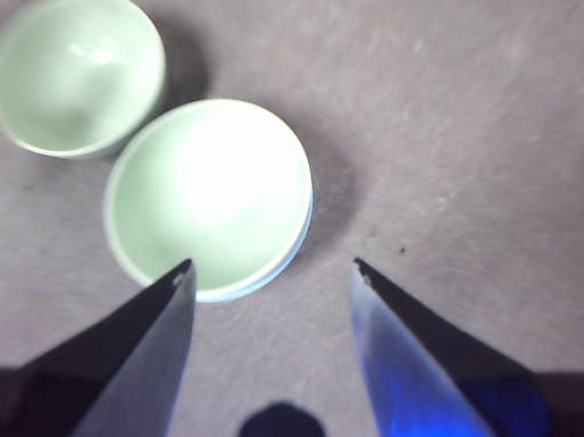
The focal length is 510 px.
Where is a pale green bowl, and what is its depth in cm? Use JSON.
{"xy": [74, 72], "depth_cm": 43.9}
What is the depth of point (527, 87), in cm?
39.8
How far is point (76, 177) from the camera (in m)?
0.423
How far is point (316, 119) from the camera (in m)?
0.413
